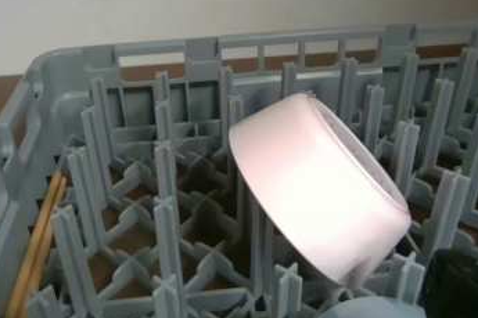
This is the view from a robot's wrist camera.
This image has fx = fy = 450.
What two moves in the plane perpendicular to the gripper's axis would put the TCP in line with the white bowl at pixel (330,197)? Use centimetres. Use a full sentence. The in-plane displacement from the gripper axis to the white bowl at pixel (330,197) amounts to 6 centimetres to the right and 6 centimetres down.
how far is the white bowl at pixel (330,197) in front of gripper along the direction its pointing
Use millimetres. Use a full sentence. The axial distance from the jaws to the white bowl at pixel (330,197) is 110 millimetres.
